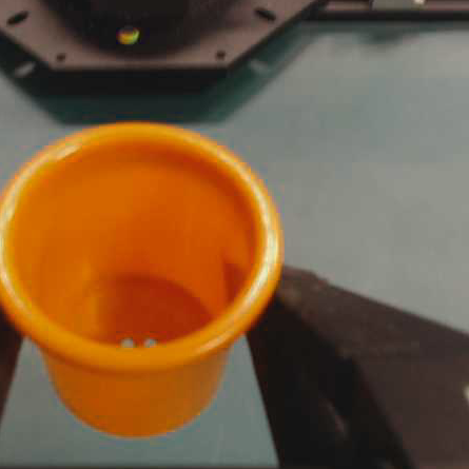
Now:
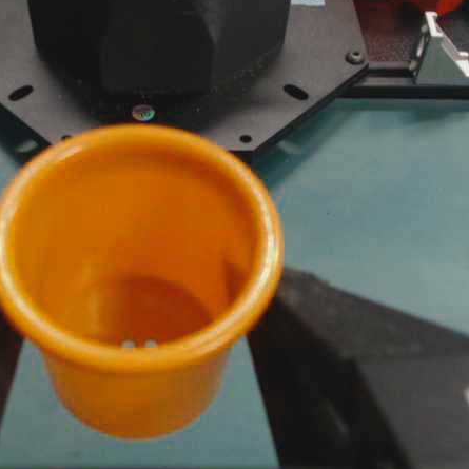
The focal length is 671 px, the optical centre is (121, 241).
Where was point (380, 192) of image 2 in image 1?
[339, 102]
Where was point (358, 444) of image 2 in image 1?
on the gripper
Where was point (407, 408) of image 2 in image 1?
on the gripper
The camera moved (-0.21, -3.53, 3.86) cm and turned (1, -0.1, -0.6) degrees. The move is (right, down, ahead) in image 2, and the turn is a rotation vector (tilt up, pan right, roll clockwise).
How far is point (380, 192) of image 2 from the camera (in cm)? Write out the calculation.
In image 1: (339, 102)
Lens distortion: small
Corrected for the turn = (339, 102) rotated by (-1, 0.1, 0.6) degrees = (341, 116)
Shift in y = 116 - 192 = -76 px
Pixels from centre = 116 - 241 = -125 px
Depth = (focal length * move down - pixels from centre * move ahead) / shift = (671 * (-3.53) - (-125) * 3.86) / (-76) = (-2368.63 - (-482.5)) / (-76) = -1886.13 / (-76) = 24.8 cm
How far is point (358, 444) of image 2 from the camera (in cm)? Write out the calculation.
In image 1: it moves with the camera, so can't triangulate
Estimated depth ≈ 9.1 cm
